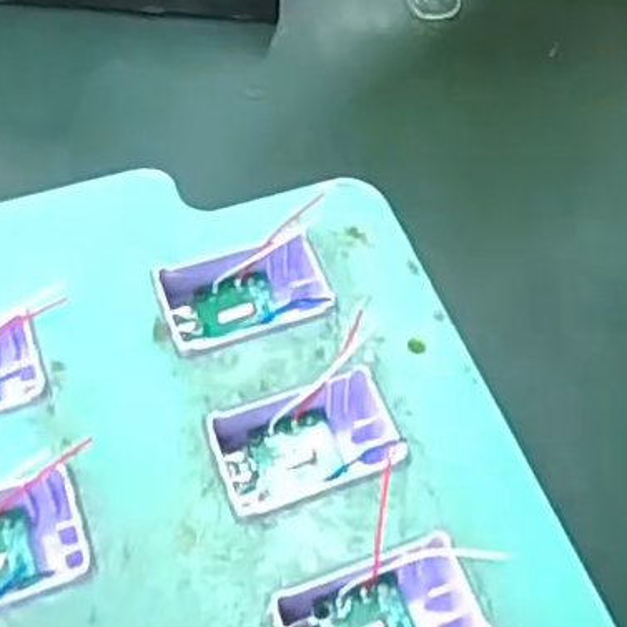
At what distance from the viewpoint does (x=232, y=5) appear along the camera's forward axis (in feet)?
0.859

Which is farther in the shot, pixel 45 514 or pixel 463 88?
pixel 463 88

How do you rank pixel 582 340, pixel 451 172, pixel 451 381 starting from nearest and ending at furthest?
pixel 451 381 < pixel 582 340 < pixel 451 172

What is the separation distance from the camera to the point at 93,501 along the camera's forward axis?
162mm

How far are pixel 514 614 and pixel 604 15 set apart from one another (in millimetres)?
186

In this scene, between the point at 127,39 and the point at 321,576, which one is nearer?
the point at 321,576

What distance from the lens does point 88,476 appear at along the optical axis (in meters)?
0.164

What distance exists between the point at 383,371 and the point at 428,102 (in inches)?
4.31

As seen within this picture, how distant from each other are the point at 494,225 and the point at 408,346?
7.2 centimetres

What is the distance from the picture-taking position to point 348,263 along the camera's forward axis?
0.190m

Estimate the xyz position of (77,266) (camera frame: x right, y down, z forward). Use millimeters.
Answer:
(-45, -9, 184)

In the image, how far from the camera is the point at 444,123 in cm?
25.9

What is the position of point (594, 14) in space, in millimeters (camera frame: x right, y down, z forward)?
(82, -88, 276)

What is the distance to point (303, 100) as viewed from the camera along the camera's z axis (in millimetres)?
259

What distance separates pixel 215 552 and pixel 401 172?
0.409 ft

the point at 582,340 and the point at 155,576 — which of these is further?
the point at 582,340

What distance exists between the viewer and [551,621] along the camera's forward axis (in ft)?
0.521

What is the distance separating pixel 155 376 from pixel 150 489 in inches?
0.82

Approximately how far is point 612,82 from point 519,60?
0.026 metres

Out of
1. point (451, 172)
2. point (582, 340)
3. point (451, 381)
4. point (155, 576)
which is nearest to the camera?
point (155, 576)

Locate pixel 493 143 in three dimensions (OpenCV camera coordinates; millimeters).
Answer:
(48, -46, 256)

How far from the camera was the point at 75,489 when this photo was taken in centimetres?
16.3

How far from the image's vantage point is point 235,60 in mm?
260
